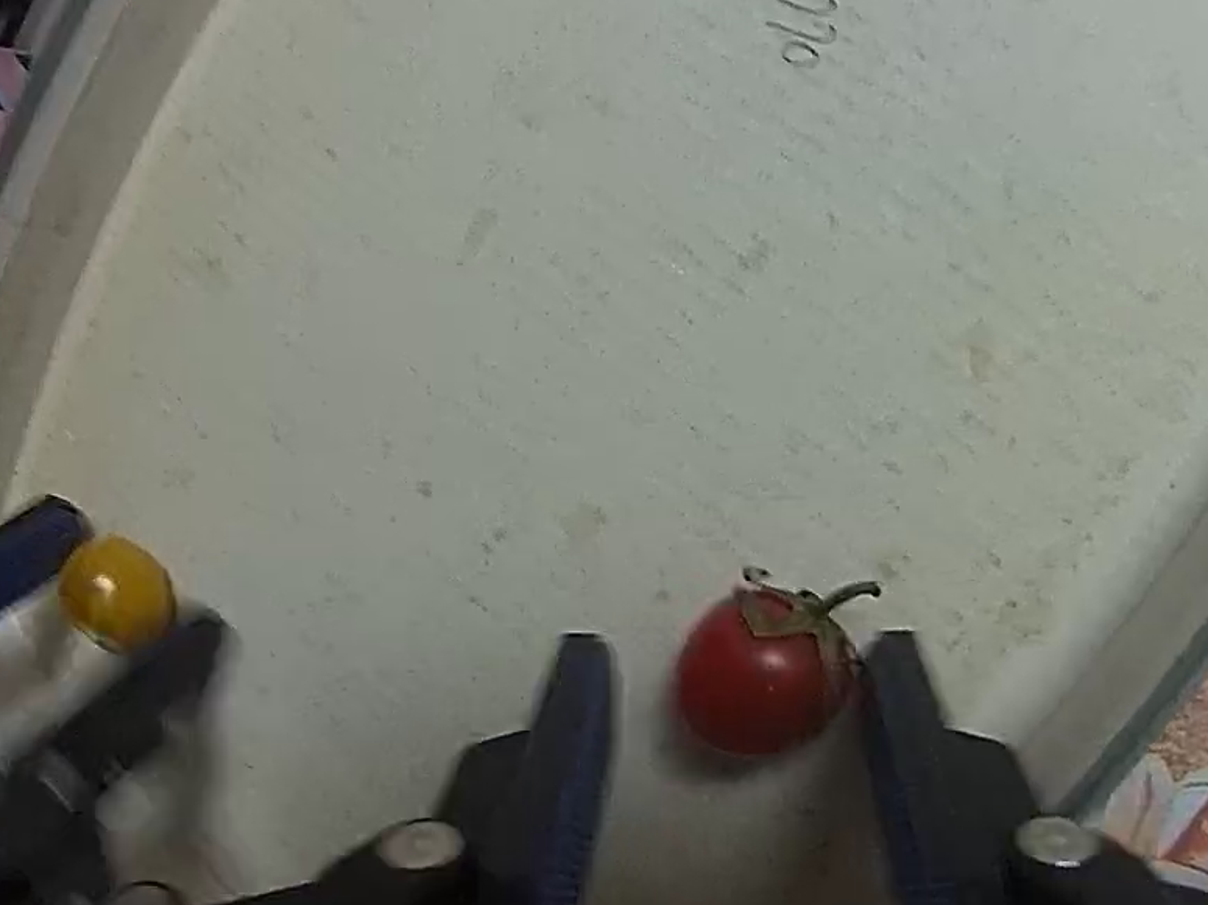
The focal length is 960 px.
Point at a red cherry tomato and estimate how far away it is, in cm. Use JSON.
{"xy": [769, 670], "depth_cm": 12.2}
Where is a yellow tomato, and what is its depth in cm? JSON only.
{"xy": [111, 586], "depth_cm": 15.5}
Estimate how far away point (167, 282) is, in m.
0.17
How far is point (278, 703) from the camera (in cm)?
15.9
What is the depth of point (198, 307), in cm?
16.4
